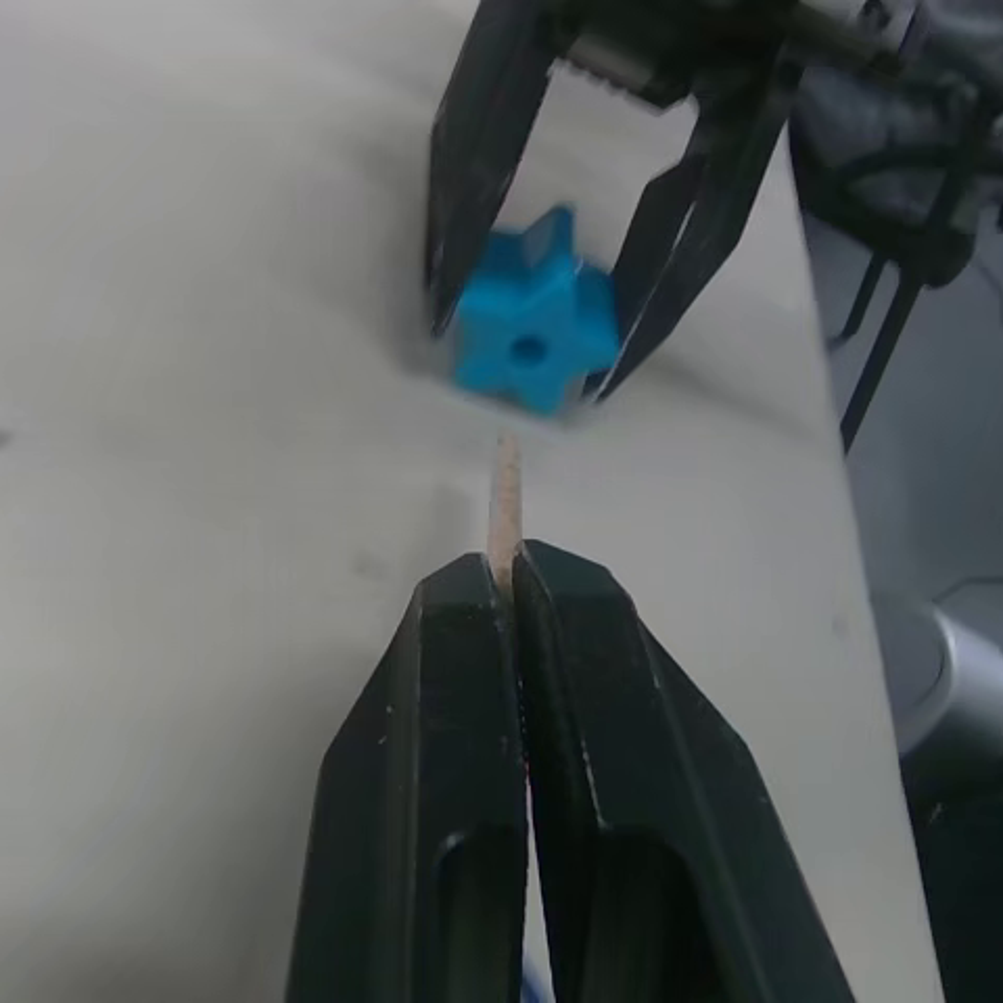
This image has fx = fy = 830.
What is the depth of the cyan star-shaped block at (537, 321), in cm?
16.6
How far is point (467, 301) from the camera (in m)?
0.152
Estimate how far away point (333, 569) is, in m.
0.134
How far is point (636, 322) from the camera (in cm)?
15.8
